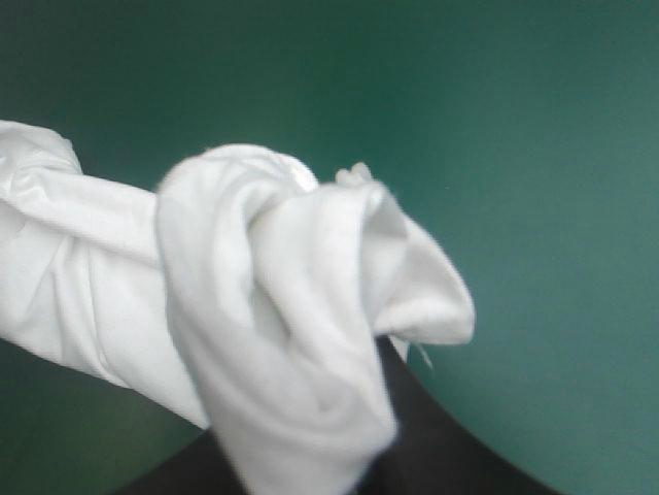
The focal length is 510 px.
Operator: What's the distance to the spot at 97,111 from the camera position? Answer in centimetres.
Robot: 42.1
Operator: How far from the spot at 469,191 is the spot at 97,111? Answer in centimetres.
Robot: 30.4
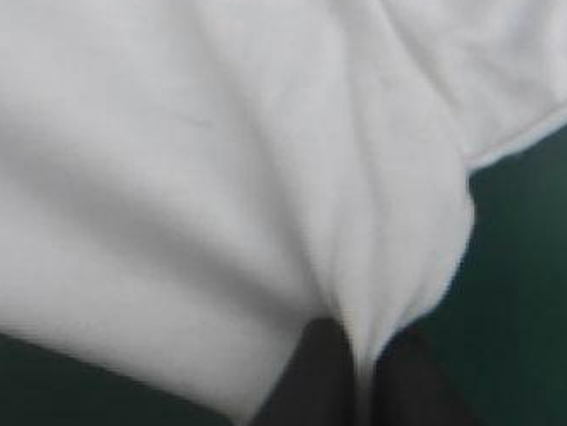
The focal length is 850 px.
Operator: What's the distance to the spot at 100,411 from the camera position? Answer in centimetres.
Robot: 19.5
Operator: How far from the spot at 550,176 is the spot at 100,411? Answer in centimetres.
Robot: 11.1
